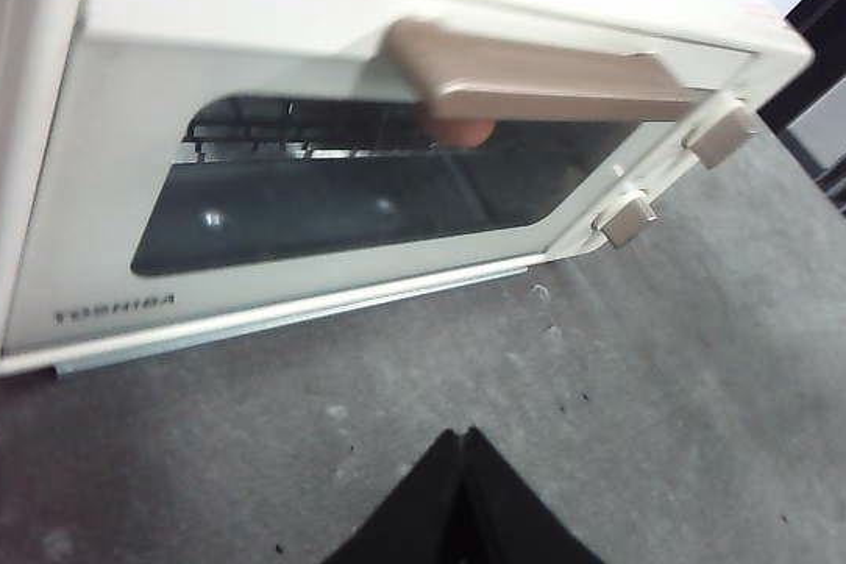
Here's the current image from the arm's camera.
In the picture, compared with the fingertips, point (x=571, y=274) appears higher.
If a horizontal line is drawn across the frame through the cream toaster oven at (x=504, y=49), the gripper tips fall below it.
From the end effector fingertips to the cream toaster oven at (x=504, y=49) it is 134 millimeters.
